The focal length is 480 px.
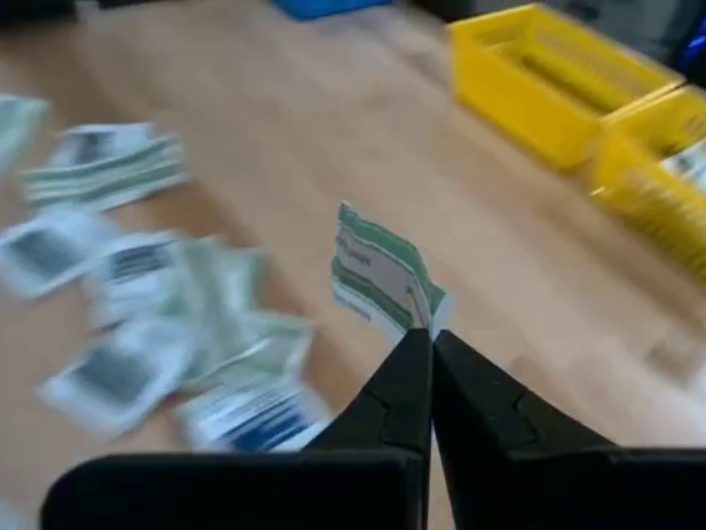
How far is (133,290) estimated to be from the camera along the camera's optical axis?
0.26 meters

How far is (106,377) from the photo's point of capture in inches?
8.90

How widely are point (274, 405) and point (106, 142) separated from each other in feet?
0.73

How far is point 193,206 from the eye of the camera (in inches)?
11.90

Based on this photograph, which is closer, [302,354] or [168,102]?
[302,354]

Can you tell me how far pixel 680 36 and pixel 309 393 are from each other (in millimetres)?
3053

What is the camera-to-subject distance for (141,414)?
217 mm

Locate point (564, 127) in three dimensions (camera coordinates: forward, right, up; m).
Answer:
(0.331, 0.152, 0.099)

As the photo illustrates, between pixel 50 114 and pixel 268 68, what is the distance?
16.6 centimetres

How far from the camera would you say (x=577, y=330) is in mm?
266

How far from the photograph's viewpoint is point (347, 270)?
0.13 metres

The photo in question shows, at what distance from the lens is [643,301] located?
28.4cm

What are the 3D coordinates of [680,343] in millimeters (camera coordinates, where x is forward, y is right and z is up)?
(265, 193, -46)

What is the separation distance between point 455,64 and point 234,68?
0.607ft

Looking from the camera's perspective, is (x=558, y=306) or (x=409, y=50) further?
(x=409, y=50)

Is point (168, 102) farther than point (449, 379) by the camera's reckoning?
Yes

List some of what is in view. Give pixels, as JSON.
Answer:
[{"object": "strip packet", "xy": [416, 318]}]

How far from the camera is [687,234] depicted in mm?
290
